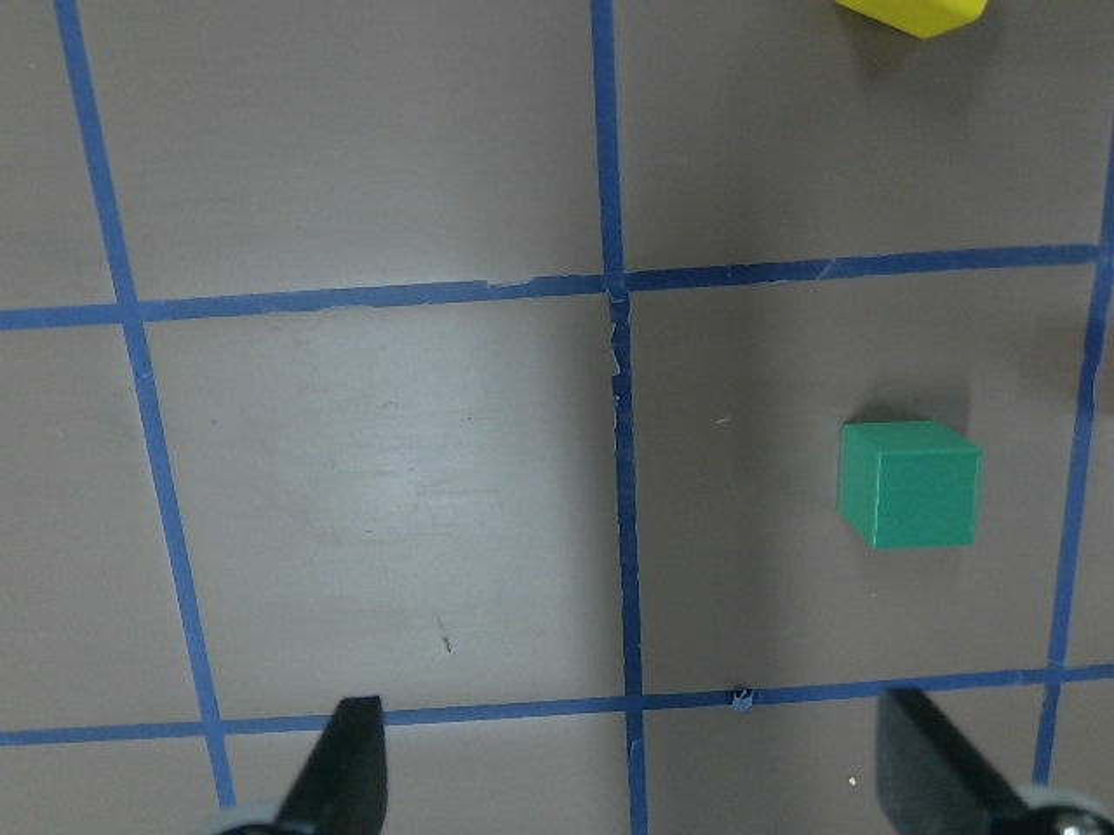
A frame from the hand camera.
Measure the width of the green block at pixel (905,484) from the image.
About 6.5 cm

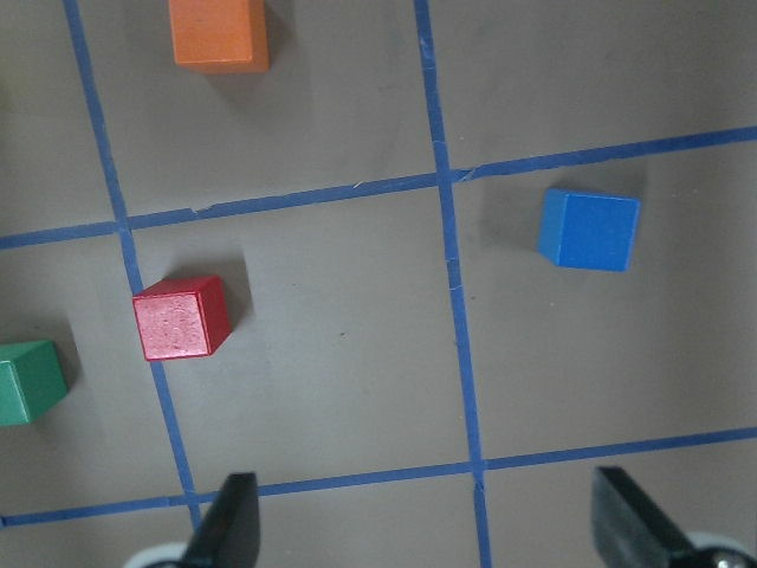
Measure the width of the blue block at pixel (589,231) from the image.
About 6.6 cm

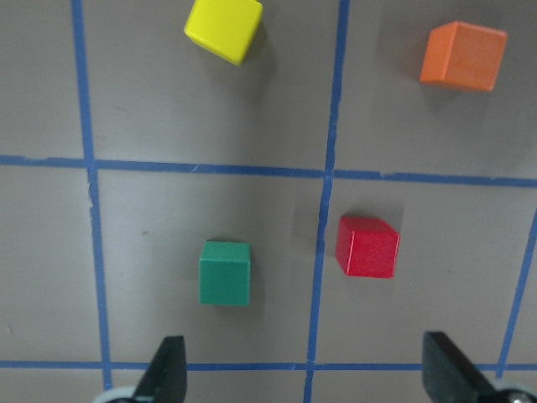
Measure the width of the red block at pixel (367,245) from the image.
About 6.9 cm

